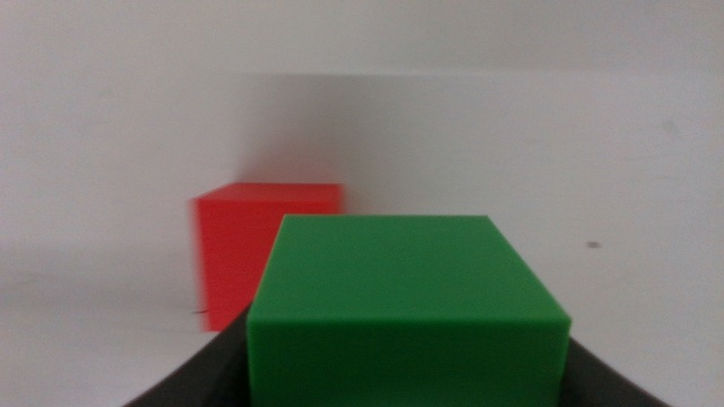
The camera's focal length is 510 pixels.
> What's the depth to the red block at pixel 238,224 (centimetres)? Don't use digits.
Eighteen centimetres.
